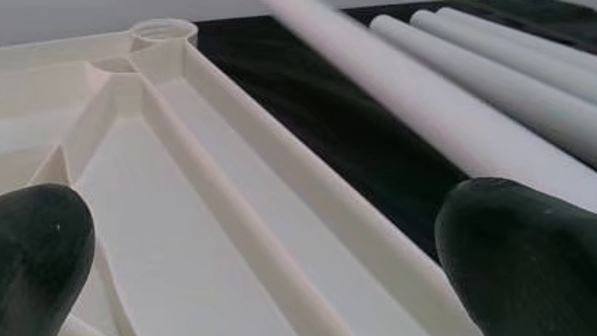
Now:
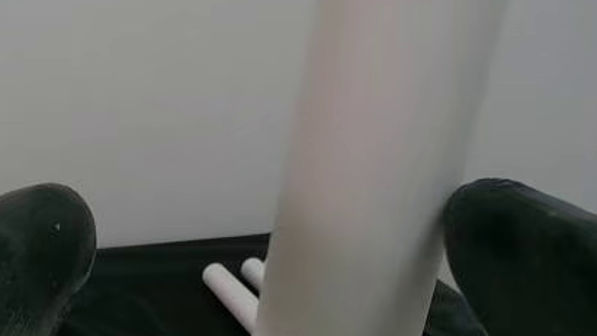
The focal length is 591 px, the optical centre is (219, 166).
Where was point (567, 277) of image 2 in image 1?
on the gripper
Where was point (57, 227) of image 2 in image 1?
on the gripper
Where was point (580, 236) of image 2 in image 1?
on the gripper
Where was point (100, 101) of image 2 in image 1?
out of view
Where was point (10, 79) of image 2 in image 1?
out of view
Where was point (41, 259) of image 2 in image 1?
on the gripper
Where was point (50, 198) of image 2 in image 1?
on the gripper
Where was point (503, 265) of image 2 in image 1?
on the gripper
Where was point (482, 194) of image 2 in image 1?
on the gripper
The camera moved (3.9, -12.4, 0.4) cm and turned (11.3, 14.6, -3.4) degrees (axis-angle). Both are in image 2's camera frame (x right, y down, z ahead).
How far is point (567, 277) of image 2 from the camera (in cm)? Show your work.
In image 1: it moves with the camera, so can't triangulate
Estimated depth ≈ 7.0 cm
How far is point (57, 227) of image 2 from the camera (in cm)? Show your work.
In image 1: it moves with the camera, so can't triangulate
Estimated depth ≈ 8.6 cm
